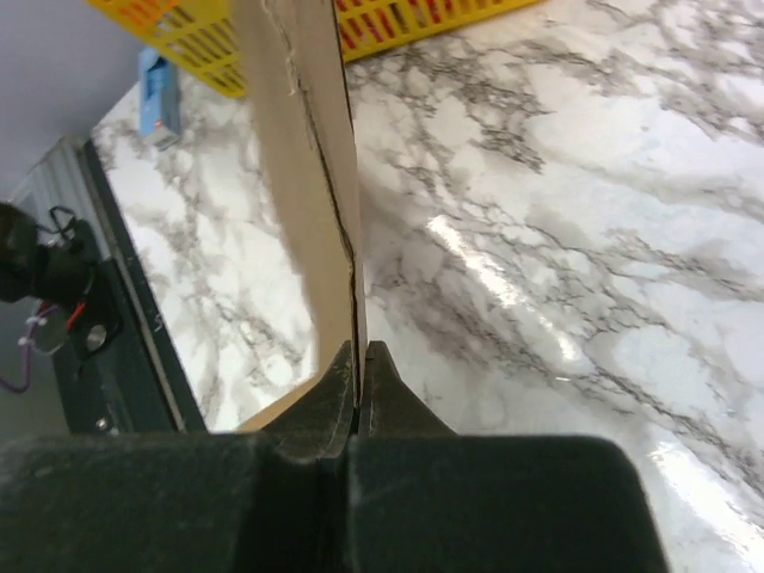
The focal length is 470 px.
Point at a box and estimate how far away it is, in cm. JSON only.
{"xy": [158, 74], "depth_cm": 61.7}
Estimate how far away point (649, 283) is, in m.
0.323
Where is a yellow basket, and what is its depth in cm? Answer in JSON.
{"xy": [189, 30], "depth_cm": 45.3}
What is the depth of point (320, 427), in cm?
8.1
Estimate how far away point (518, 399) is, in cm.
33.5
